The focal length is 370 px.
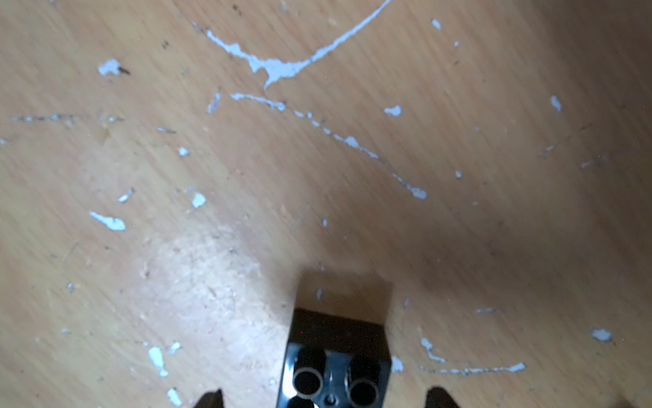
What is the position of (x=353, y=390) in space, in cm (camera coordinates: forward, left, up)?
(10.6, -0.8, -5.0)

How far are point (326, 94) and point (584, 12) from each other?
0.243 feet

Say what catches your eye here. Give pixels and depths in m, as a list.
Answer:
- black brick (332, 382): 0.107 m

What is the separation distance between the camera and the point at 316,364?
103 millimetres

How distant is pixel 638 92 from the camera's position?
0.108 metres

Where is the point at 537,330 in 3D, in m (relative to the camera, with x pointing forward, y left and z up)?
(0.123, -0.069, -0.038)

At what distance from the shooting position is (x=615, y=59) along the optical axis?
10.6 centimetres

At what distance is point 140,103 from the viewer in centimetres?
10.9

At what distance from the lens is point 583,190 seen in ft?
0.373

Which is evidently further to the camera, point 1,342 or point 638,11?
point 1,342

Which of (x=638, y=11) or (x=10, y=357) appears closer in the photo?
(x=638, y=11)

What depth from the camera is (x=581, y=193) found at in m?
0.114

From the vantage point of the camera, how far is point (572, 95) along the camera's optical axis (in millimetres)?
108

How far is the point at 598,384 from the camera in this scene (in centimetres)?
12.7

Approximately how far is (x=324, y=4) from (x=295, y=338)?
3.53 inches

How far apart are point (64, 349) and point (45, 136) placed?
69 millimetres

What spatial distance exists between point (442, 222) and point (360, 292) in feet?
0.110
